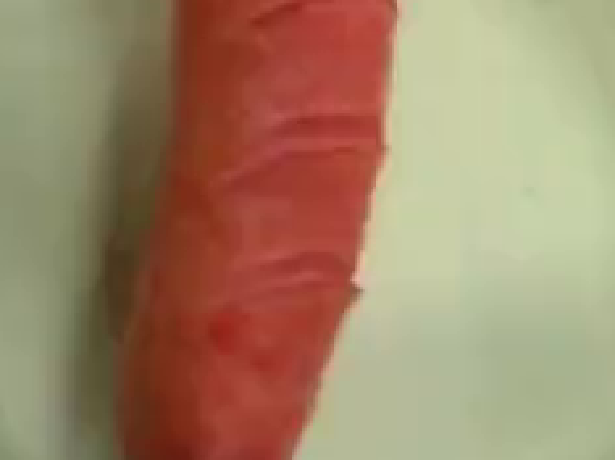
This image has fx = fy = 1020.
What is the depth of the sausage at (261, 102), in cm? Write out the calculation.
Actual size ≈ 2.4 cm
Opposite edges: (176, 94), (382, 114)
Size in pixels = sqrt((382 - 176)^2 + (114 - 94)^2) = 207 px
Distance = focal length * actual size / size in pixels = 1020 * 2.4 / 207 = 11.8 cm
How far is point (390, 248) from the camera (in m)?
0.154
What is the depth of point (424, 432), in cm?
16.4
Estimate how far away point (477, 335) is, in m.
0.160
